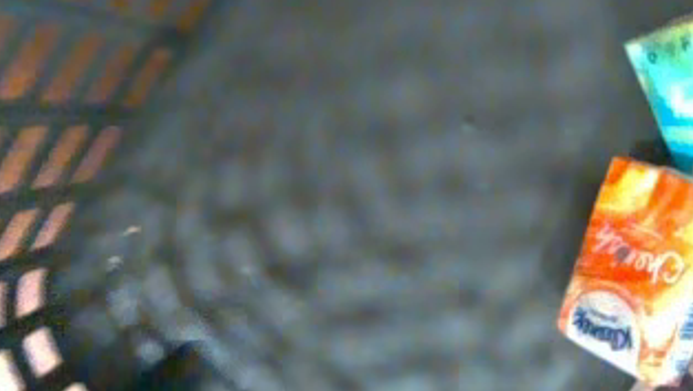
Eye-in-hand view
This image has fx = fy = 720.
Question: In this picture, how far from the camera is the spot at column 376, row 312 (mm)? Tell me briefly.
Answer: 319 mm or so.

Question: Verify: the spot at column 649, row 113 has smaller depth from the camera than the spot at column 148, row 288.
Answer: Yes

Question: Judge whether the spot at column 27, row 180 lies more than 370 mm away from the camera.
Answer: No

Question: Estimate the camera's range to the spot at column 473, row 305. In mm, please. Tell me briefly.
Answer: Somewhere near 312 mm.

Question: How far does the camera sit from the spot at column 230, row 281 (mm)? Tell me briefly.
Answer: 326 mm, roughly.

